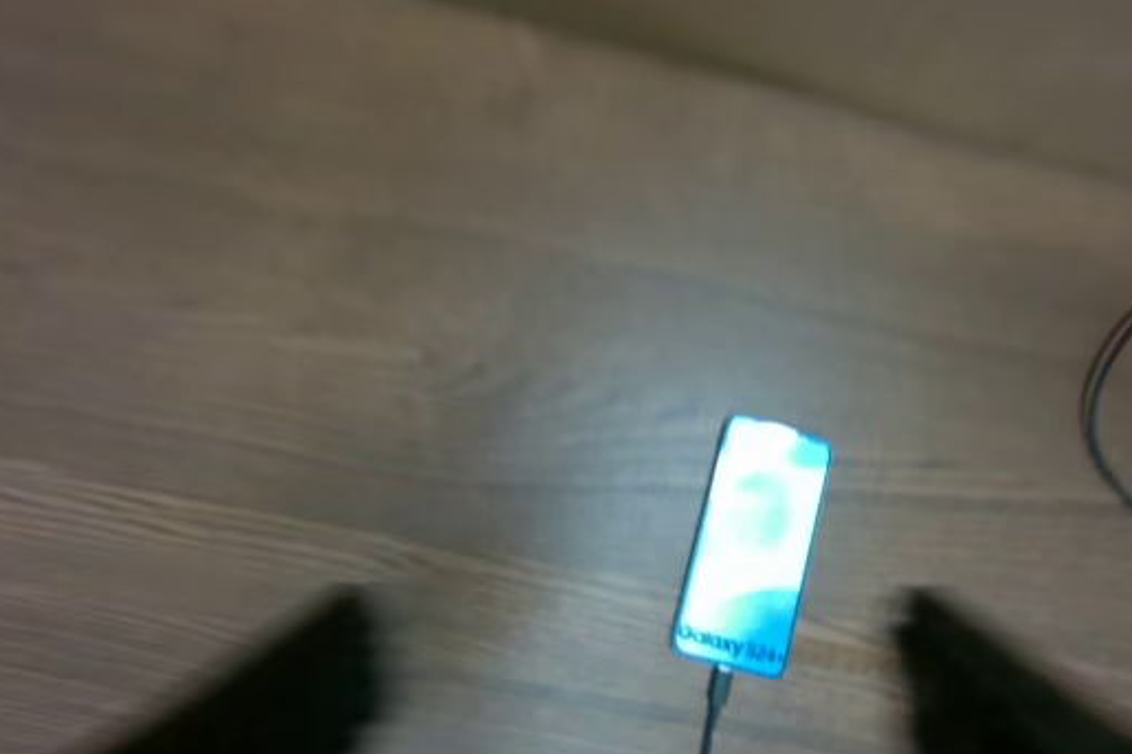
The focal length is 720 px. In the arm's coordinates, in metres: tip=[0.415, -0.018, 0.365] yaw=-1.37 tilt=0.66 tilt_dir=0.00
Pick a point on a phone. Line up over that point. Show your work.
Phone: pixel (748, 561)
Going straight down, the gripper lands at: (528, 535)
Gap right in the picture ≈ 0.143 m
Gap up in the picture ≈ -0.016 m
Picture right, in the arm's axes = (cos(yaw), sin(yaw)) = (cos(-1.37), sin(-1.37)) = (0.199, -0.980)
Picture up, in the arm's axes = (-sin(yaw), cos(yaw)) = (0.980, 0.199)
Move = gap right * picture right + gap up * picture up = 0.143 * (0.199, -0.980) + (-0.016) * (0.980, 0.199) = (0.013, -0.143) m
Target = tip + move = (0.415, -0.018) + (0.013, -0.143) = (0.428, -0.161) m
Distance to move = sqrt(0.013^2 + (-0.143)^2) = 0.144 m
Already lined up (within 0.02 m)? 0.144 >= 0.02, so no
